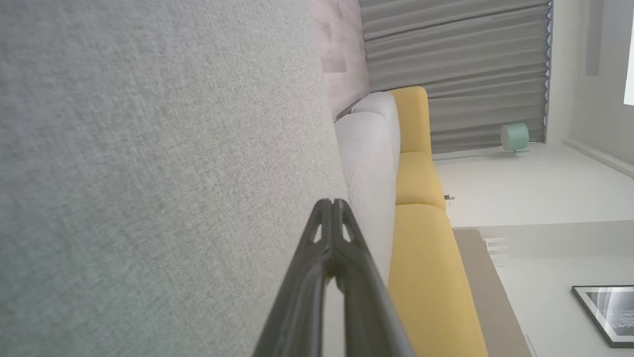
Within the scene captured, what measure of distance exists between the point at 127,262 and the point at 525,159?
11.879ft

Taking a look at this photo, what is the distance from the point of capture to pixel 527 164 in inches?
106.72

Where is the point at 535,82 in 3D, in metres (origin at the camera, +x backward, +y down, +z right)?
(-2.975, -1.122, 2.526)

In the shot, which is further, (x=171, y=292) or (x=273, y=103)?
(x=273, y=103)

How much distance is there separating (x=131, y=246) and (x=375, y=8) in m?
3.81

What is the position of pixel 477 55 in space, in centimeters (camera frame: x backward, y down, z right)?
(-306.7, -143.4, 187.2)

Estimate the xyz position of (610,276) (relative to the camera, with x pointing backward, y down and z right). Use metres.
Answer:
(-1.490, 0.601, 1.809)

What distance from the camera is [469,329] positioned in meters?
0.83

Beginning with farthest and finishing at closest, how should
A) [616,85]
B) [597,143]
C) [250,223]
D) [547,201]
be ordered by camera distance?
[597,143] → [616,85] → [547,201] → [250,223]

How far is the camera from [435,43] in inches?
124.50

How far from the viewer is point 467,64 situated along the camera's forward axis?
10.270 ft

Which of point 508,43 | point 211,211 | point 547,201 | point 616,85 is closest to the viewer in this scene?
point 211,211

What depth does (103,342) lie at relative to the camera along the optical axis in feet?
0.37

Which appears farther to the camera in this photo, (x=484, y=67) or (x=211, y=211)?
(x=484, y=67)

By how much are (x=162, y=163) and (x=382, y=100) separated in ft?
6.89

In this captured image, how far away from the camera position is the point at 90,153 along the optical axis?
0.379 ft

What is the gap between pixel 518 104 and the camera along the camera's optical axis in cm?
311.1

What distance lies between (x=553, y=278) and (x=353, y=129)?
1668 millimetres

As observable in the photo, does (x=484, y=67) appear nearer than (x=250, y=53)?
No

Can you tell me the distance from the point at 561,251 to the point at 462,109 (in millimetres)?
2117

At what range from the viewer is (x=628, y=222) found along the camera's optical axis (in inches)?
60.19

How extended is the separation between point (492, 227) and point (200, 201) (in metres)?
2.11

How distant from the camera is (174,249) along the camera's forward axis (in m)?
0.15
